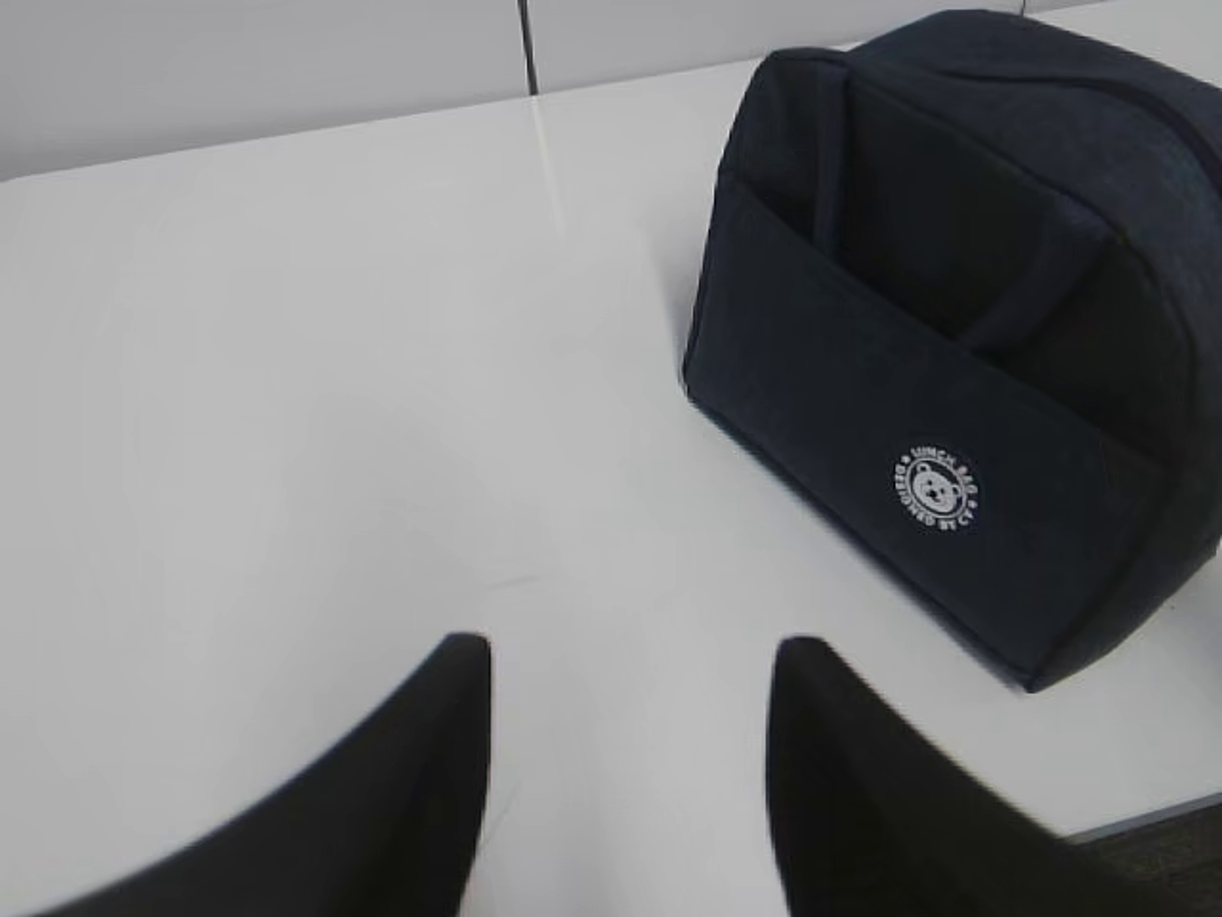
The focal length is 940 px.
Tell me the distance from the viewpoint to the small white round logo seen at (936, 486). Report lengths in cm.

Maybe 34.9 cm.

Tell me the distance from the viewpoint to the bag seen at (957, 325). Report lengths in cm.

Maybe 31.9 cm.

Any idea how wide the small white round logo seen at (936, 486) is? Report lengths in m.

I'd say 0.033 m.

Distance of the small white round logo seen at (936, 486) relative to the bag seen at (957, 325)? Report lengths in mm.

roughly 63 mm

